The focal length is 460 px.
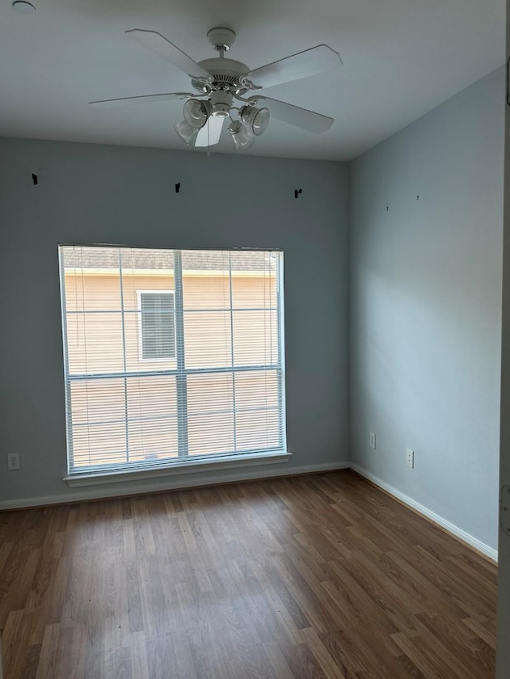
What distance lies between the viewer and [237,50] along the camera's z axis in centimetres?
226

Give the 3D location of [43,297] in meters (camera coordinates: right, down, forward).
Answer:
(-1.58, -0.32, 3.45)

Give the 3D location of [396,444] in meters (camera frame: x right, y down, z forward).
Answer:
(1.09, 0.80, 3.55)

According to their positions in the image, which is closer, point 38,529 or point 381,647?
point 381,647

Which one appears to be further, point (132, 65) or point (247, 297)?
point (247, 297)

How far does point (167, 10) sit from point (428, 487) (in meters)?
3.12

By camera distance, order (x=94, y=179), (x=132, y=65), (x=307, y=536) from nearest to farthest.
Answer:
1. (x=132, y=65)
2. (x=307, y=536)
3. (x=94, y=179)

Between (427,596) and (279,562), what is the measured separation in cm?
80

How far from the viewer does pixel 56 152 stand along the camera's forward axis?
3.43 metres

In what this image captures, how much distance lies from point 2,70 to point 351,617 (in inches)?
127

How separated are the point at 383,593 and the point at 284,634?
0.59 meters

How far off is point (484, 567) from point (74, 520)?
8.59 ft

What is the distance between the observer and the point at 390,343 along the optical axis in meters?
3.62

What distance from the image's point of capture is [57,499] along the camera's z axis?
352cm

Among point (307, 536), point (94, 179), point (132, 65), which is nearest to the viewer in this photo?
point (132, 65)

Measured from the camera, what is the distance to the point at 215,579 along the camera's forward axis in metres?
2.50

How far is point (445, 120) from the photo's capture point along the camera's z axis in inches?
114

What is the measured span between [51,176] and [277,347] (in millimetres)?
2236

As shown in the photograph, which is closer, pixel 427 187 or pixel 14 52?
pixel 14 52

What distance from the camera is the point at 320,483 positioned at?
3.86 m

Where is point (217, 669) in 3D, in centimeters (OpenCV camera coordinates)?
(-15, 133, 186)

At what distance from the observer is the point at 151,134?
333cm

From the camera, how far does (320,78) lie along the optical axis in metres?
2.54
